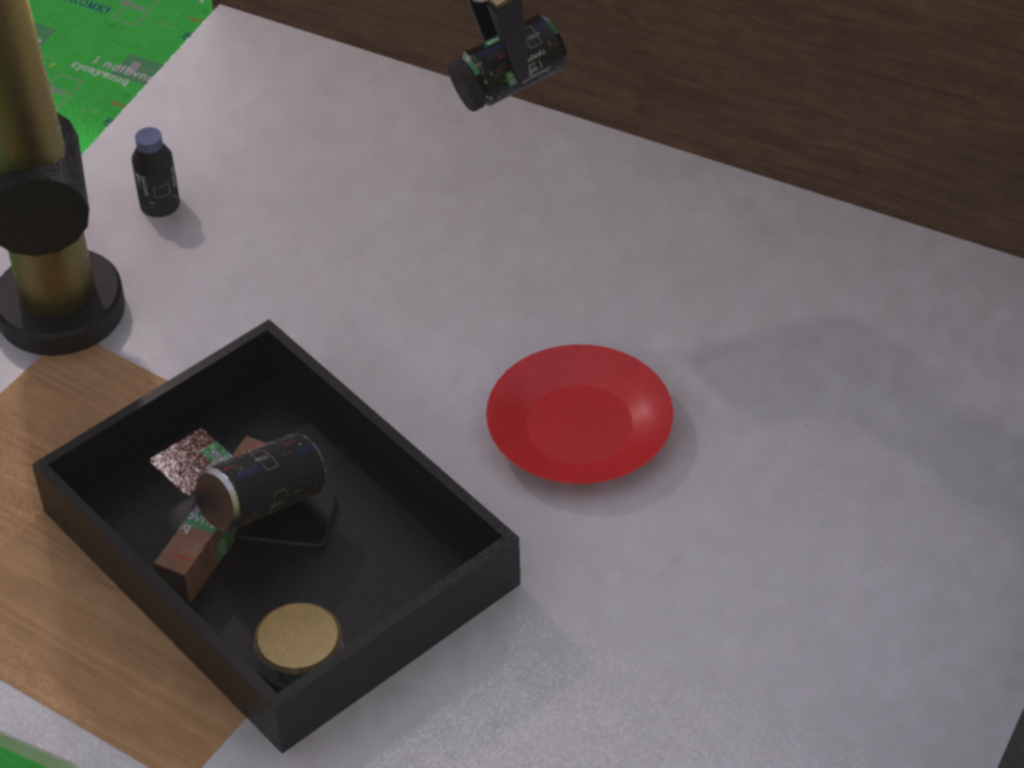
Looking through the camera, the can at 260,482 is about 8 feet away.
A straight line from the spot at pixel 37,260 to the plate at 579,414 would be 2 feet long.
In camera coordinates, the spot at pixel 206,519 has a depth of 8 feet.
